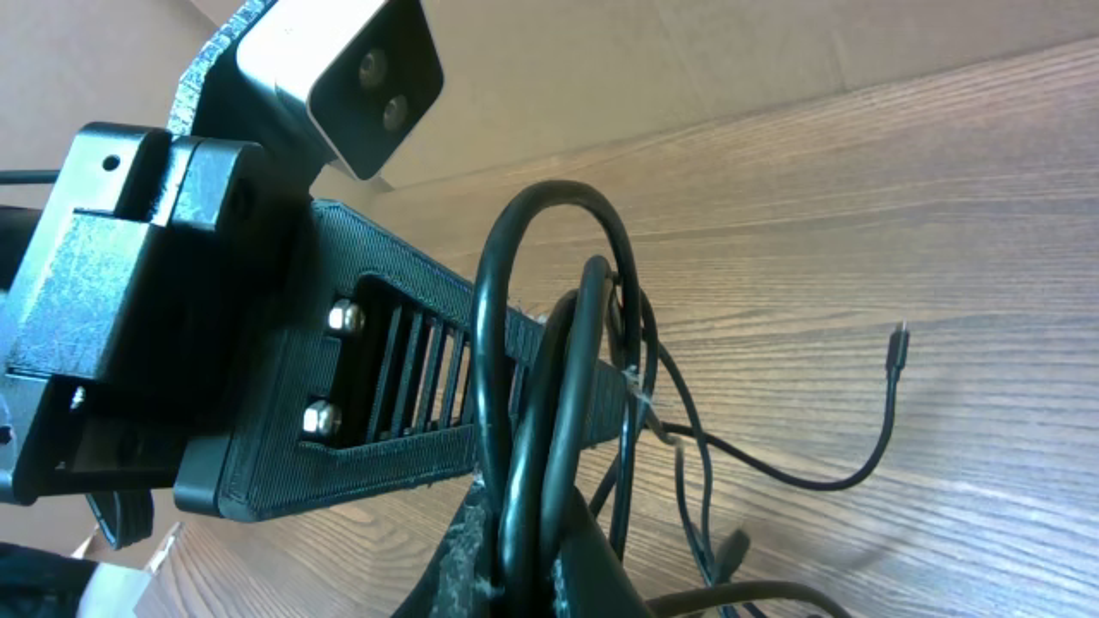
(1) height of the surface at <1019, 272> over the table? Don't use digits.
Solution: zero centimetres
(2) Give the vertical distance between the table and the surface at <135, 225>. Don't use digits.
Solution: forty centimetres
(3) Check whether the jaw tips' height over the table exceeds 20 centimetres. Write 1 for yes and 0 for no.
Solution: 1
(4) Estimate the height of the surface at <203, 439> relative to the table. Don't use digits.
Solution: thirty-seven centimetres
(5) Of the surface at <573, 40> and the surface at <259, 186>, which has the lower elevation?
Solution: the surface at <573, 40>
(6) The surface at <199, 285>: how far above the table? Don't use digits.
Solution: thirty-nine centimetres
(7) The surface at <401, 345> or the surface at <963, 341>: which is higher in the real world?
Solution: the surface at <401, 345>
